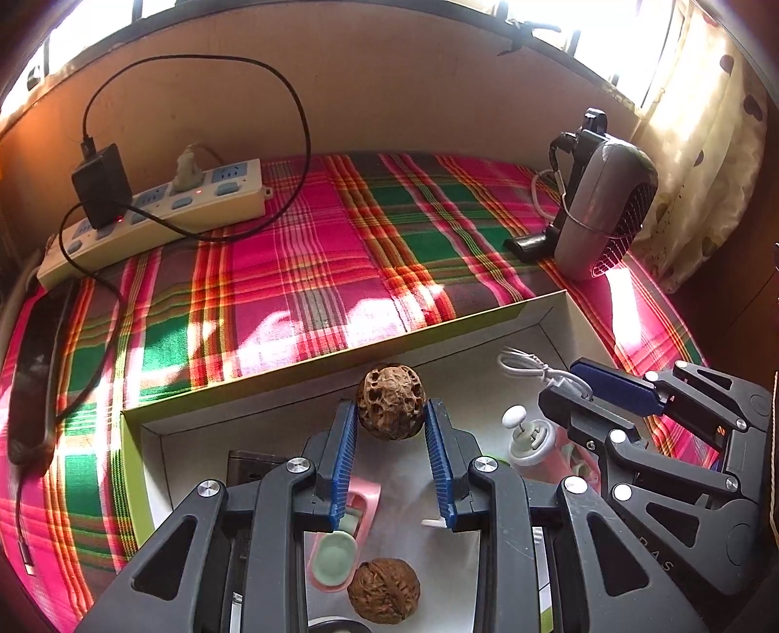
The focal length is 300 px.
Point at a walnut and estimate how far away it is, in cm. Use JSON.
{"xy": [390, 396], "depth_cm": 10.9}
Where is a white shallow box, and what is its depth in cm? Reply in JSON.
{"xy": [185, 449], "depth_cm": 11.0}
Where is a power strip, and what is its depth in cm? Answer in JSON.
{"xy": [231, 194], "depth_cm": 19.4}
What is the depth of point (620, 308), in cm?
22.5
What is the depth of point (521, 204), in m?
0.299
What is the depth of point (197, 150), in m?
0.224
